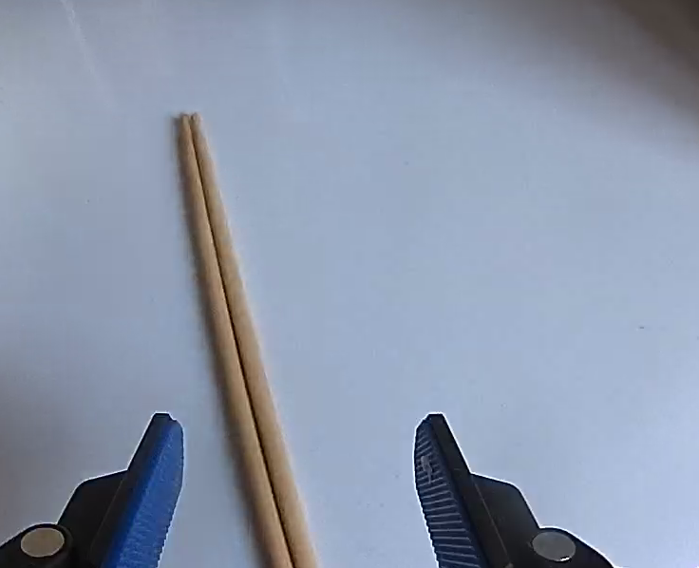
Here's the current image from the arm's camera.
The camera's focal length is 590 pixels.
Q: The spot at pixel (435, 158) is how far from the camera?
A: about 24.7 cm
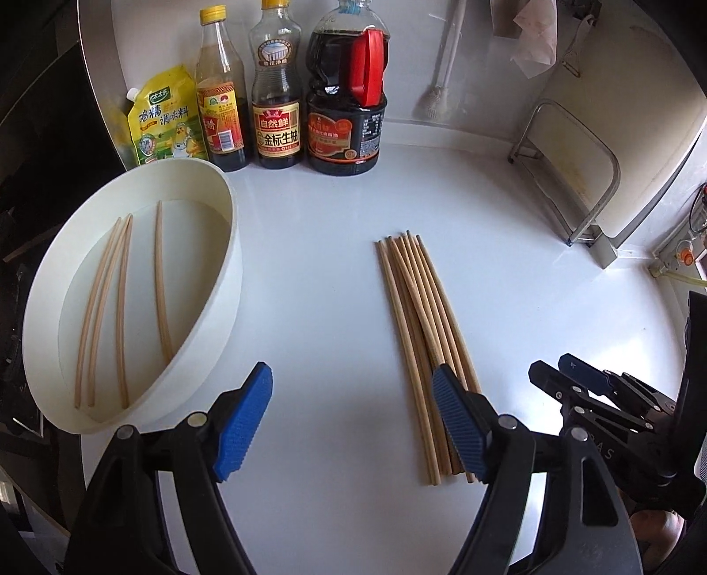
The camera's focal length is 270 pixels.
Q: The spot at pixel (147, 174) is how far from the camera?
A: about 22.9 cm
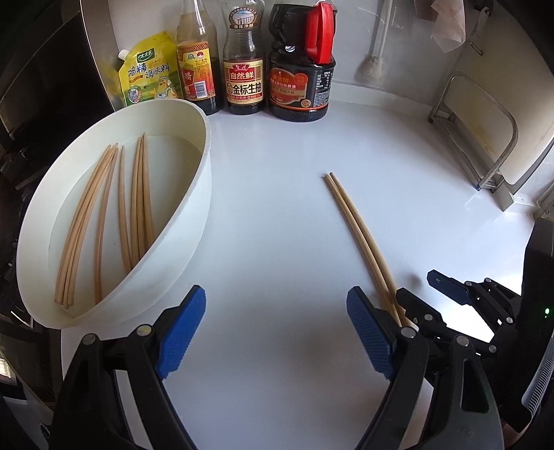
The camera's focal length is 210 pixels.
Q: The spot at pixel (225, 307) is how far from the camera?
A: about 17.3 cm
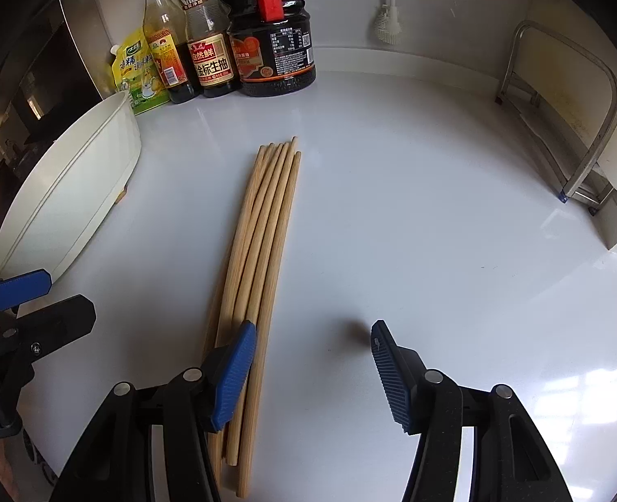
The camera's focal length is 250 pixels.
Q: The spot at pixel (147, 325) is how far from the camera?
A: about 13.7 cm
